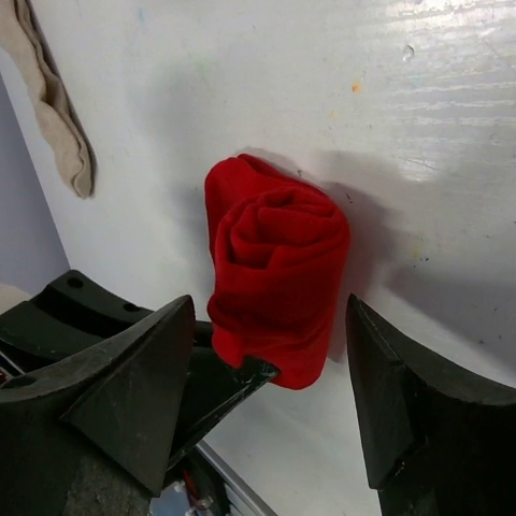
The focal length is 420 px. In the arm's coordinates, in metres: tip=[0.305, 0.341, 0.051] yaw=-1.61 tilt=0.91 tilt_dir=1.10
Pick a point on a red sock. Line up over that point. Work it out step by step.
Red sock: at (278, 233)
Spot straight below the gripper: (345, 268)
Error right in the picture ≈ -0.007 m
Error up in the picture ≈ 0.024 m
Picture right, in the arm's axes = (cos(yaw), sin(yaw)) = (cos(-1.61), sin(-1.61)) = (-0.039, -0.999)
Picture up, in the arm's axes = (-sin(yaw), cos(yaw)) = (0.999, -0.039)
Move = error right × picture right + error up × picture up = -0.007 × (-0.039, -0.999) + 0.024 × (0.999, -0.039) = (0.024, 0.006) m
Target = tip + move = (0.305, 0.341) + (0.024, 0.006) = (0.329, 0.347) m
Distance to move = √(0.024² + 0.006²) = 0.025 m
Lined up before moving (within 0.02 m)? 0.025 ≥ 0.02, so no
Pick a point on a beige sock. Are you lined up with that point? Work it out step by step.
Beige sock: at (15, 32)
Spot straight below the gripper: (345, 268)
Error right in the picture ≈ -0.341 m
Error up in the picture ≈ 0.074 m
Picture right, in the arm's axes = (cos(yaw), sin(yaw)) = (cos(-1.61), sin(-1.61)) = (-0.039, -0.999)
Picture up, in the arm's axes = (-sin(yaw), cos(yaw)) = (0.999, -0.039)
Move = error right × picture right + error up × picture up = -0.341 × (-0.039, -0.999) + 0.074 × (0.999, -0.039) = (0.087, 0.338) m
Target = tip + move = (0.305, 0.341) + (0.087, 0.338) = (0.392, 0.679) m
Distance to move = √(0.087² + 0.338²) = 0.349 m
Lined up (within 0.02 m)? 0.349 ≥ 0.02, so no
